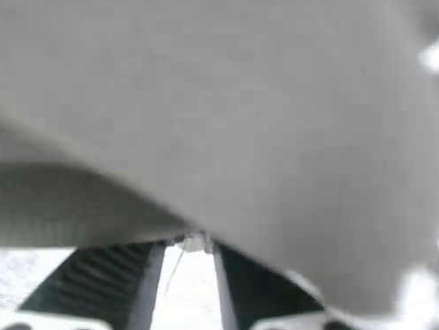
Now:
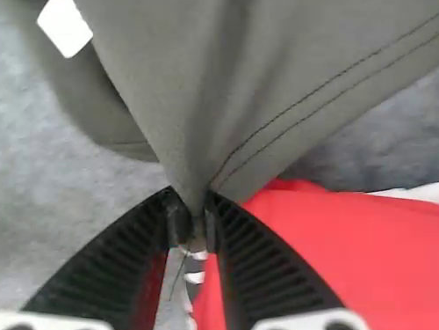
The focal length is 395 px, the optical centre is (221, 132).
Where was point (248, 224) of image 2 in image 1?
on the gripper
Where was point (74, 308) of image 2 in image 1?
on the gripper
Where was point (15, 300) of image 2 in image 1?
out of view
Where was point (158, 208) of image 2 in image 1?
on the gripper
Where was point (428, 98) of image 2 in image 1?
out of view
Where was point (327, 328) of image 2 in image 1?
on the gripper
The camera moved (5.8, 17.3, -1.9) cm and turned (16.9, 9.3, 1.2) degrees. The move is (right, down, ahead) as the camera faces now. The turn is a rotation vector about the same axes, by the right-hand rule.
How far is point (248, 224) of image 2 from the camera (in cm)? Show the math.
In image 1: it moves with the camera, so can't triangulate
Estimated depth ~ 11.0 cm
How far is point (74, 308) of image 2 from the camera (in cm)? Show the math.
In image 1: it moves with the camera, so can't triangulate
Estimated depth ~ 8.0 cm
